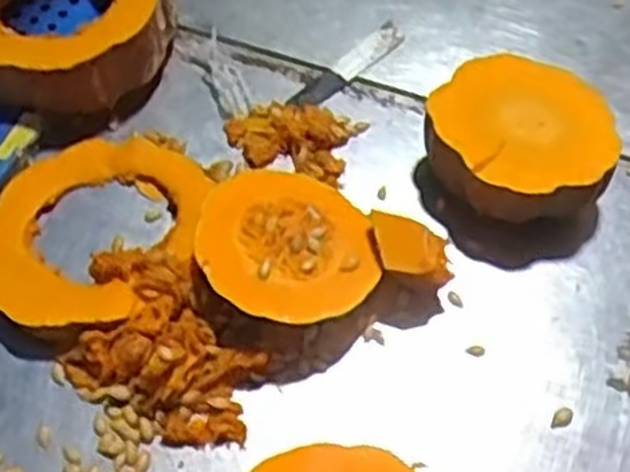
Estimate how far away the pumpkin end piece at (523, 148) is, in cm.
57.6
